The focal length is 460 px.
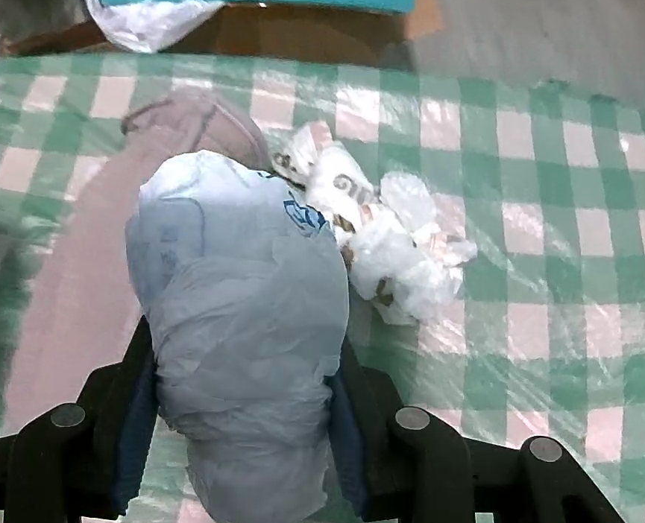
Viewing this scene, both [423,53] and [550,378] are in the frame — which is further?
[423,53]

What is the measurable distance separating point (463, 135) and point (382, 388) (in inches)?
10.07

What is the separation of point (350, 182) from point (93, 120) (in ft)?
0.627

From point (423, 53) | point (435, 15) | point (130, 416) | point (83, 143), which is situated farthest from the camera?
point (423, 53)

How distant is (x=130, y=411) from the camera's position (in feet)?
0.256

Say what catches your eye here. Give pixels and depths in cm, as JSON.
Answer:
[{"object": "table", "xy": [558, 197], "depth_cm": 29.8}, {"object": "grey garment", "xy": [102, 211], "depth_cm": 21.3}, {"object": "pale blue plastic bag", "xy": [241, 301], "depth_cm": 9.0}]

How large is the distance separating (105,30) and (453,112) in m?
0.380

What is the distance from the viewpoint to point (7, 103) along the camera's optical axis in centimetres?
27.9

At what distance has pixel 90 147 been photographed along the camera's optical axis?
0.932 ft

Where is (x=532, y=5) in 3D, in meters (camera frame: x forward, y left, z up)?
(0.969, -0.577, 0.630)

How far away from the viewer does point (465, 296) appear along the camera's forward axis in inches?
10.93

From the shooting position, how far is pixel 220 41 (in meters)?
0.481

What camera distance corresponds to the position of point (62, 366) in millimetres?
181

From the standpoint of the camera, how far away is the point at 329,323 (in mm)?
98

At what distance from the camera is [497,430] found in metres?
0.248

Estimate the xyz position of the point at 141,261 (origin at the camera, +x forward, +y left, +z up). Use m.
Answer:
(0.097, 0.040, 0.000)

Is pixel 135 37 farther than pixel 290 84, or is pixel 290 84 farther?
pixel 135 37

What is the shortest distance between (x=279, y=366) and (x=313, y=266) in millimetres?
22
